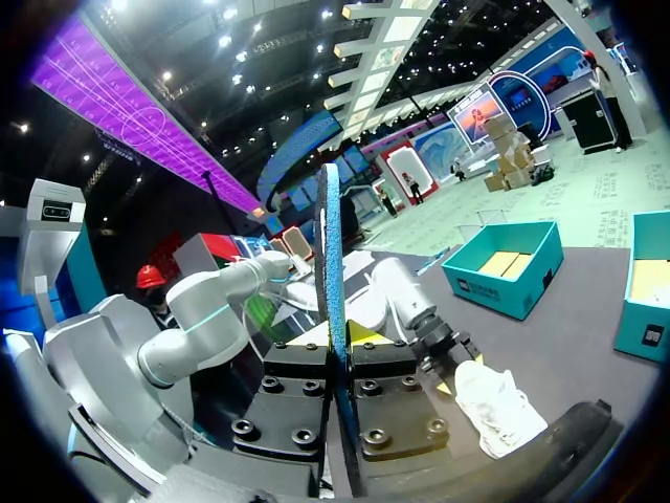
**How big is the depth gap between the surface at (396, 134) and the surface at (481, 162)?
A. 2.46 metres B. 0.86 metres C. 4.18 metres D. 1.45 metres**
A. 2.46 metres

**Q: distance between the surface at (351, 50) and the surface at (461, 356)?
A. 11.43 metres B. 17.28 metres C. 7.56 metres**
C. 7.56 metres

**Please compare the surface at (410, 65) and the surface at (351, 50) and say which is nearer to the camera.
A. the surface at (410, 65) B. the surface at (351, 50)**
B. the surface at (351, 50)

